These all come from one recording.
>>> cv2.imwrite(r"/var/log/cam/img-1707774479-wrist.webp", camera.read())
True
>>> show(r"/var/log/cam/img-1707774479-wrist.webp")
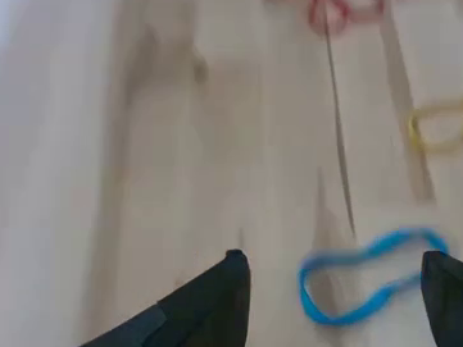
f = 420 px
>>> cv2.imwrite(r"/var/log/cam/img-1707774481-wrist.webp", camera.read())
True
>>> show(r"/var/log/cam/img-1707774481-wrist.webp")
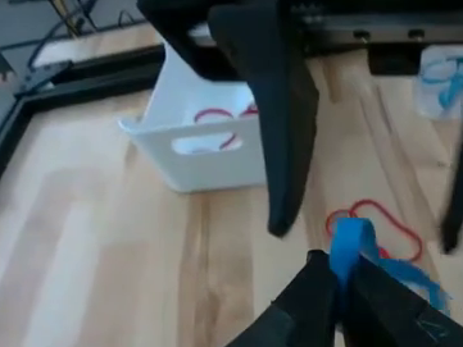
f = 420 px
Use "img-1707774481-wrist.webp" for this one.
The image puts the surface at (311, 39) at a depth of 162 mm.
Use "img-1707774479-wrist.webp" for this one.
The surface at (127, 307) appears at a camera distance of 200 mm.
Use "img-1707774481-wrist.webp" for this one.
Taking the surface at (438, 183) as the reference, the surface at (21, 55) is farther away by 2549 mm.
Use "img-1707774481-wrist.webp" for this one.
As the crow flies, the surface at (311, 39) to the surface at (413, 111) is 265 mm.
